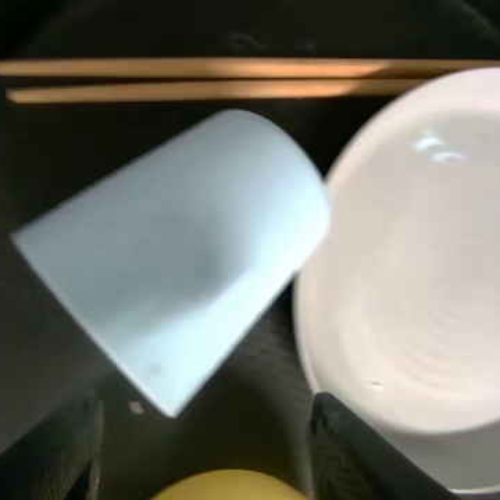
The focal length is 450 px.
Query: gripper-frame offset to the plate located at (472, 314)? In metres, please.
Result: 0.130 metres right, then 0.047 metres down, then 0.112 metres forward.
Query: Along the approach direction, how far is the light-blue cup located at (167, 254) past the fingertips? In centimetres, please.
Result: Around 4.0 centimetres.
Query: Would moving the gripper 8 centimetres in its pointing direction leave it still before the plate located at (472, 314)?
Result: Yes.
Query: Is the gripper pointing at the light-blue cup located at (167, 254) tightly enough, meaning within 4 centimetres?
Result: Yes.
